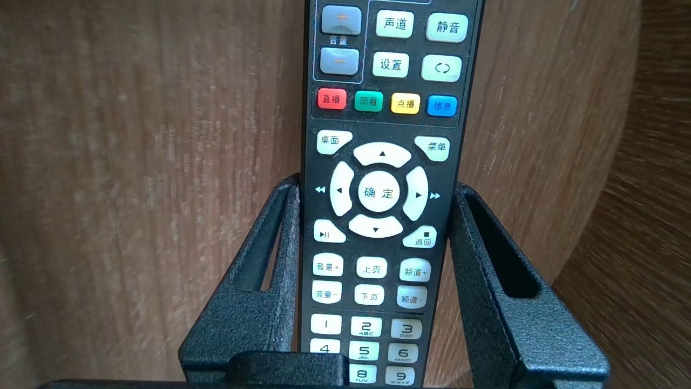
<question>I'm wondering how far the remote control at (378, 162) is from the open drawer at (134, 189). Give it in mm.</question>
<answer>approximately 102 millimeters</answer>
<question>From the camera's point of view, is the remote control at (378, 162) or the surface at (114, 310) farther away?</question>
<answer>the surface at (114, 310)</answer>
<question>In terms of distance to the camera, which is greater: the open drawer at (134, 189) or the surface at (276, 314)?</question>
<answer>the open drawer at (134, 189)</answer>
<question>Which would the camera see as farther away: the surface at (390, 176) or the surface at (137, 304)?</question>
<answer>the surface at (137, 304)</answer>
